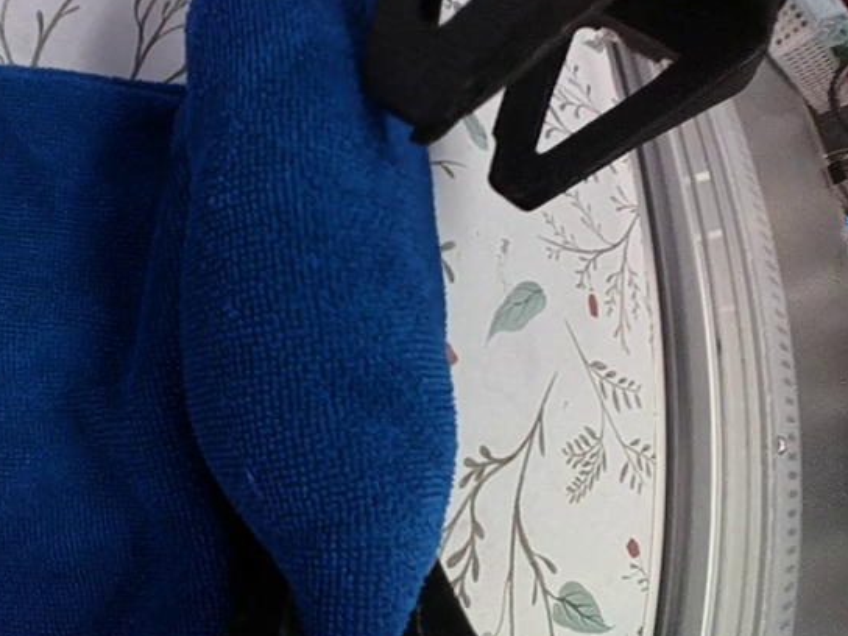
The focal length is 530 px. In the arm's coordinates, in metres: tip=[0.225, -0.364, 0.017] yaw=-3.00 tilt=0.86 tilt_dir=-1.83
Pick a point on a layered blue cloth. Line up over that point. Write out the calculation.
Layered blue cloth: at (147, 306)
Going straight down, the gripper lands at: (351, 544)
Offset right in the picture ≈ -0.041 m
Offset up in the picture ≈ 0.043 m
Picture right, in the arm's axes = (cos(yaw), sin(yaw)) = (cos(-3.00), sin(-3.00)) = (-0.990, -0.141)
Picture up, in the arm's axes = (-sin(yaw), cos(yaw)) = (0.141, -0.990)
Move = offset right × picture right + offset up × picture up = -0.041 × (-0.990, -0.141) + 0.043 × (0.141, -0.990) = (0.047, -0.037) m
New position = tip + move = (0.225, -0.364) + (0.047, -0.037) = (0.272, -0.401) m
Distance to move = √(0.047² + (-0.037)²) = 0.060 m
Lined up before the move (within 0.02 m)? 0.060 ≥ 0.02, so no
